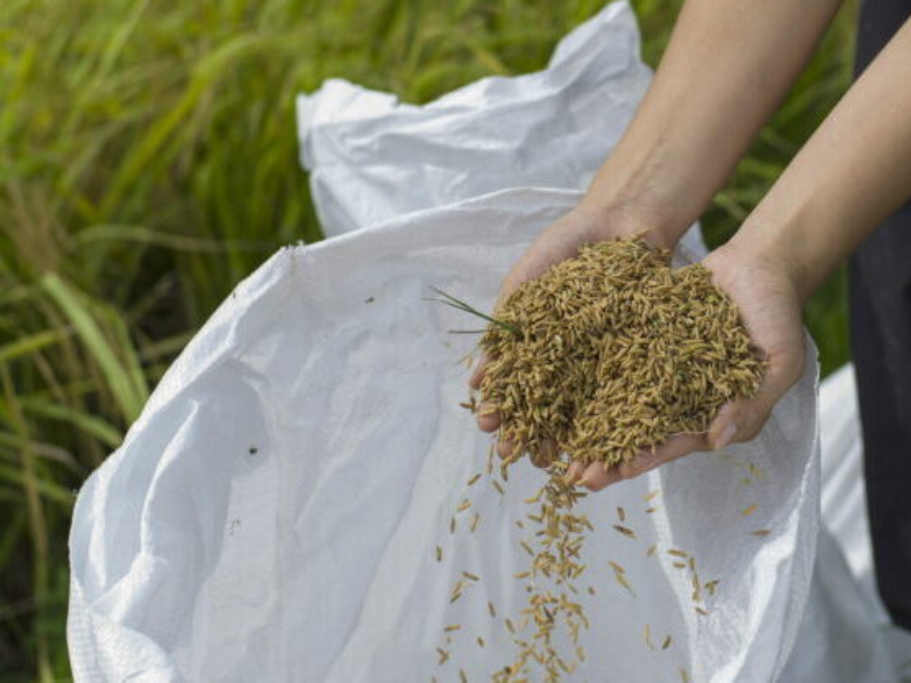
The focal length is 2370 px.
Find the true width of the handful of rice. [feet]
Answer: 0.5
